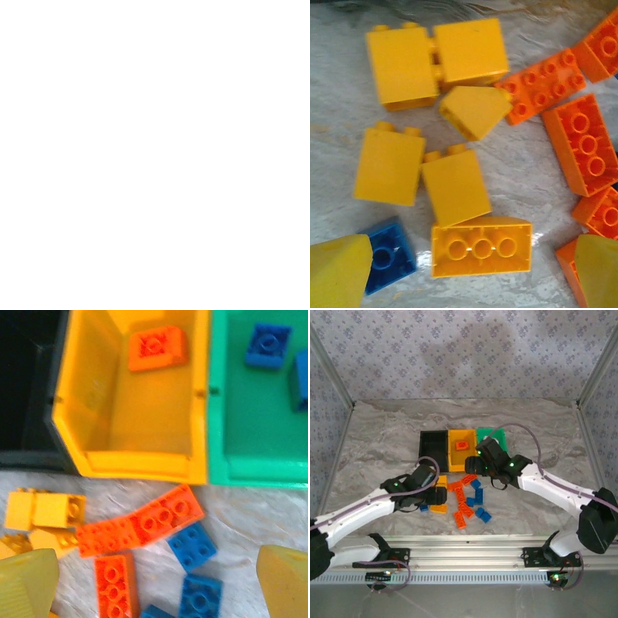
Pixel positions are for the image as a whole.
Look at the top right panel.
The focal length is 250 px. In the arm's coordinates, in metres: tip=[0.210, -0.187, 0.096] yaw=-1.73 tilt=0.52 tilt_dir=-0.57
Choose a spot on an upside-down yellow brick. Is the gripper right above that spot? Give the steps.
Upside-down yellow brick: pixel (481, 245)
Spot straight below the gripper: (453, 218)
Error right in the picture ≈ 0.020 m
Error up in the picture ≈ -0.022 m
Picture right, in the arm's axes = (cos(yaw), sin(yaw)) = (cos(-1.73), sin(-1.73)) = (-0.159, -0.987)
Picture up, in the arm's axes = (-sin(yaw), cos(yaw)) = (0.987, -0.159)
Move = error right × picture right + error up × picture up = 0.020 × (-0.159, -0.987) + (-0.022) × (0.987, -0.159) = (-0.025, -0.016) m
Target = tip + move = (0.210, -0.187) + (-0.025, -0.016) = (0.185, -0.203) m
Length of the move = √((-0.025)² + (-0.016)²) = 0.030 m
Lined up (within 0.02 m)? 0.030 ≥ 0.02, so no
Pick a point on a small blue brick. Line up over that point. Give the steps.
Small blue brick: pixel (388, 253)
Spot straight below the gripper: (453, 218)
Error right in the picture ≈ -0.037 m
Error up in the picture ≈ -0.023 m
Picture right, in the arm's axes = (cos(yaw), sin(yaw)) = (cos(-1.73), sin(-1.73)) = (-0.159, -0.987)
Picture up, in the arm's axes = (-sin(yaw), cos(yaw)) = (0.987, -0.159)
Move = error right × picture right + error up × picture up = -0.037 × (-0.159, -0.987) + (-0.023) × (0.987, -0.159) = (-0.017, 0.040) m
Target = tip + move = (0.210, -0.187) + (-0.017, 0.040) = (0.193, -0.147) m
Length of the move = √((-0.017)² + 0.040²) = 0.043 m
Already lined up (within 0.02 m)? 0.043 ≥ 0.02, so no
